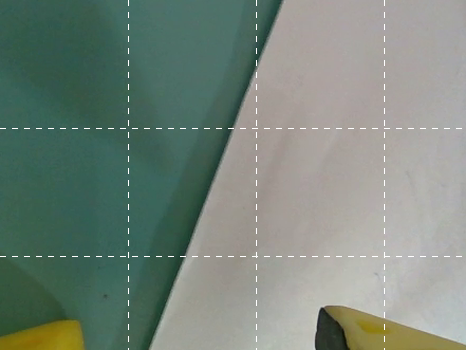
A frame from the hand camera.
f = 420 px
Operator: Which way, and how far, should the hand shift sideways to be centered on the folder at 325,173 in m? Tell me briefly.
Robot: Roughly 0.032 meters to the right.
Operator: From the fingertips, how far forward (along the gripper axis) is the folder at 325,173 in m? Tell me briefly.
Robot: 0.025 meters ahead.
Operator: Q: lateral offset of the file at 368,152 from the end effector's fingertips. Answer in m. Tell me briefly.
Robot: For the file at 368,152: 0.043 meters to the right.
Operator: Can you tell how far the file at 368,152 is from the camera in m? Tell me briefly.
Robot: Looks like 0.107 meters.
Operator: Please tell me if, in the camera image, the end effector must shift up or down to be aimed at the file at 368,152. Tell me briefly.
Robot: Camera frame says up.
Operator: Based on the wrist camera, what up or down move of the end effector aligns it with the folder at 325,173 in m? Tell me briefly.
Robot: Jog 0.027 meters up.
